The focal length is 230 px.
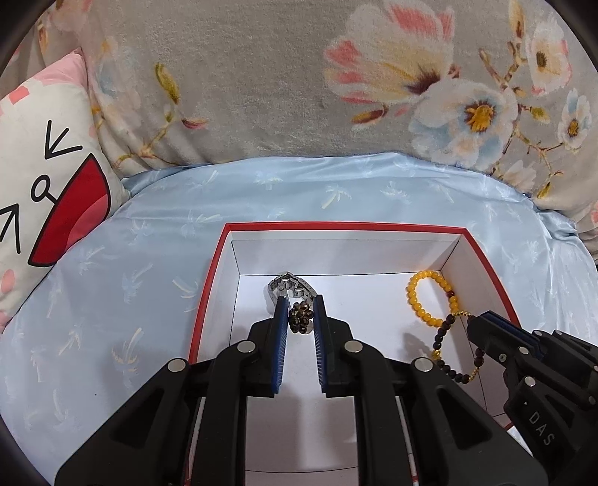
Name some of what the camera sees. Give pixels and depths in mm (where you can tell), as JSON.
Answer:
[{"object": "silver watch", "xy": [287, 286], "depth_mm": 204}, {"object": "red-rimmed white box", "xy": [347, 226], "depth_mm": 187}, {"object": "yellow bead bracelet", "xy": [418, 295]}, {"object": "bunched brown bead bracelet", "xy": [299, 318]}, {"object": "grey floral blanket", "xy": [261, 75], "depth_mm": 240}]

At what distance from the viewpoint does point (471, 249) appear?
0.178 m

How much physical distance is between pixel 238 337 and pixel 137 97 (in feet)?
1.221

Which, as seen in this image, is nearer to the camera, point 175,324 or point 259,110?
point 175,324

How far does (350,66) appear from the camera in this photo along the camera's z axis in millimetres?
227

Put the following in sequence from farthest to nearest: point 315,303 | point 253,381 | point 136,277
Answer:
1. point 136,277
2. point 315,303
3. point 253,381

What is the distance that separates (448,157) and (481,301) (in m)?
0.292

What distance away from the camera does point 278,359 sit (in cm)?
7.7

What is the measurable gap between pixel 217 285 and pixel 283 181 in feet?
0.659

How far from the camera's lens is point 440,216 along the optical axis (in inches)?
10.60

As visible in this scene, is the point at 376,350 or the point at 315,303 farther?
the point at 315,303

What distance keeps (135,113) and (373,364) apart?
435 mm

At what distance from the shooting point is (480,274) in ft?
0.537

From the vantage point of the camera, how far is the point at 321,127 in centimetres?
31.1

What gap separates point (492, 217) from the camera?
273mm

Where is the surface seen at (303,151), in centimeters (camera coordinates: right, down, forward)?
(0.7, -14.6, 35.0)

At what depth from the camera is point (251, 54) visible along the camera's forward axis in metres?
0.214

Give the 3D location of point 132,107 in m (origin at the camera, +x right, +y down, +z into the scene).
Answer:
(-0.272, -0.220, 0.253)
